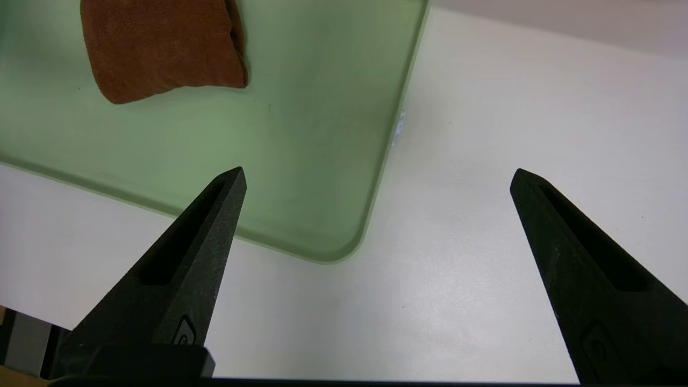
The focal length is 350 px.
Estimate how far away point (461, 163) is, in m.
0.285
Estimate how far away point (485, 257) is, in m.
0.286
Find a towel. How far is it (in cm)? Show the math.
Position in the image: (163, 43)
Edge pixels: (87, 53), (243, 38)
Span in pixels = sqrt((243 - 87)^2 + (53 - 38)^2) = 157 px
True span: about 11.8 cm
Depth = focal length * true span / span in pixels = 350 * 11.8 / 157 = 26.3 cm
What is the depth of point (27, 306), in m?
0.337
